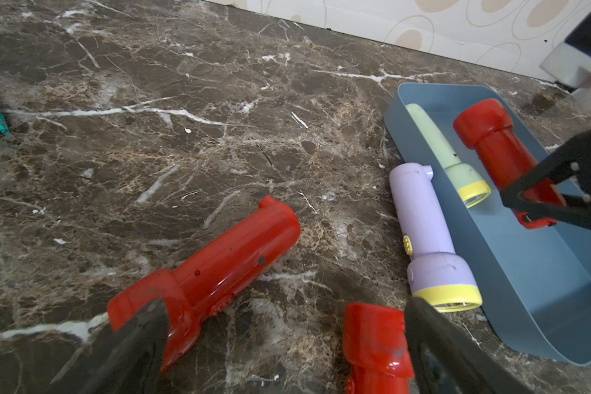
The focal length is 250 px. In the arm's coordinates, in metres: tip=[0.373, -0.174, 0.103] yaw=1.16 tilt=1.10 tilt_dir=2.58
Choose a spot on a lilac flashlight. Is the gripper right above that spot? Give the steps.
Lilac flashlight: at (426, 230)
Going straight down, the gripper lands at: (248, 331)
Error right in the picture ~ 0.138 m
Error up in the picture ~ 0.067 m
Picture right, in the arm's axes = (cos(yaw), sin(yaw)) = (cos(1.16), sin(1.16)) = (0.399, 0.917)
Picture up, in the arm's axes = (-sin(yaw), cos(yaw)) = (-0.917, 0.399)
Move = error right * picture right + error up * picture up = 0.138 * (0.399, 0.917) + 0.067 * (-0.917, 0.399) = (-0.006, 0.153) m
Target = tip + move = (0.373, -0.174) + (-0.006, 0.153) = (0.367, -0.021) m
Length of the move = sqrt((-0.006)**2 + 0.153**2) = 0.153 m
Lined up (within 0.02 m)? 0.153 >= 0.02, so no
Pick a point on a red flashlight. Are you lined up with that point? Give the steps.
Red flashlight: at (498, 149)
Going straight down, the gripper lands at: (248, 331)
Error right in the picture ~ 0.224 m
Error up in the picture ~ 0.141 m
Picture right, in the arm's axes = (cos(yaw), sin(yaw)) = (cos(1.16), sin(1.16)) = (0.399, 0.917)
Picture up, in the arm's axes = (-sin(yaw), cos(yaw)) = (-0.917, 0.399)
Move = error right * picture right + error up * picture up = 0.224 * (0.399, 0.917) + 0.141 * (-0.917, 0.399) = (-0.040, 0.262) m
Target = tip + move = (0.373, -0.174) + (-0.040, 0.262) = (0.333, 0.088) m
Length of the move = sqrt((-0.040)**2 + 0.262**2) = 0.265 m
Lined up (within 0.02 m)? 0.265 >= 0.02, so no
